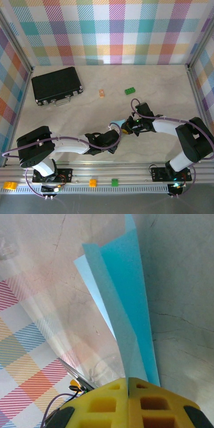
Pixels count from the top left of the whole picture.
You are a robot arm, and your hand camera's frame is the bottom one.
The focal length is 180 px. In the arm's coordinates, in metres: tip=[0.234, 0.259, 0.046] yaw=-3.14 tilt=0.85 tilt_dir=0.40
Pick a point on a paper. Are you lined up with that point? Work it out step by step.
Paper: at (129, 303)
Going straight down, the gripper lands at: (169, 348)
Gap right in the image ≈ -0.023 m
Gap up in the image ≈ 0.029 m
Image right, in the arm's axes = (cos(yaw), sin(yaw)) = (cos(-3.14), sin(-3.14)) = (-1.000, -0.002)
Image up, in the arm's axes = (-sin(yaw), cos(yaw)) = (0.002, -1.000)
Move = gap right × image right + gap up × image up = -0.023 × (-1.000, -0.002) + 0.029 × (0.002, -1.000) = (0.023, -0.029) m
New position = tip + move = (0.234, 0.259) + (0.023, -0.029) = (0.257, 0.230) m
Length of the move = √(0.023² + (-0.029)²) = 0.037 m
Lined up (within 0.02 m)? 0.037 ≥ 0.02, so no
